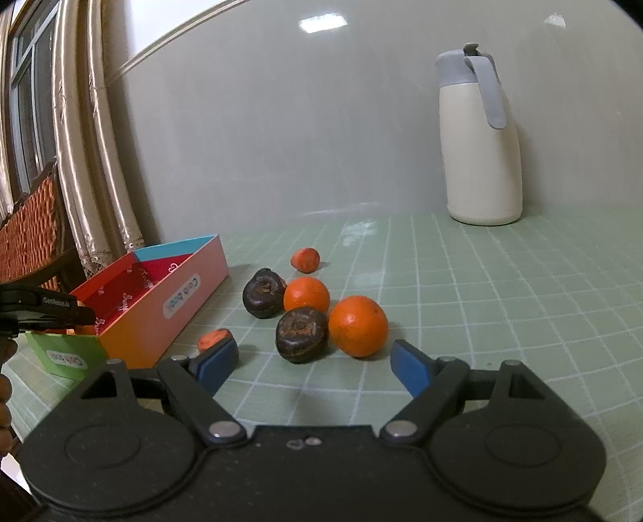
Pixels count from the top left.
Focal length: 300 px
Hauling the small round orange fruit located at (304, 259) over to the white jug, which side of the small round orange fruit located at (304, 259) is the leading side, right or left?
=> right
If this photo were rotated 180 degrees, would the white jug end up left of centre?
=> yes
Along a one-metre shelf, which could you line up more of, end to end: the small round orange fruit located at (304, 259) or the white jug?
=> the small round orange fruit
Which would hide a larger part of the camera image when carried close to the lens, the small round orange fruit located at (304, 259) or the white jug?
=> the white jug
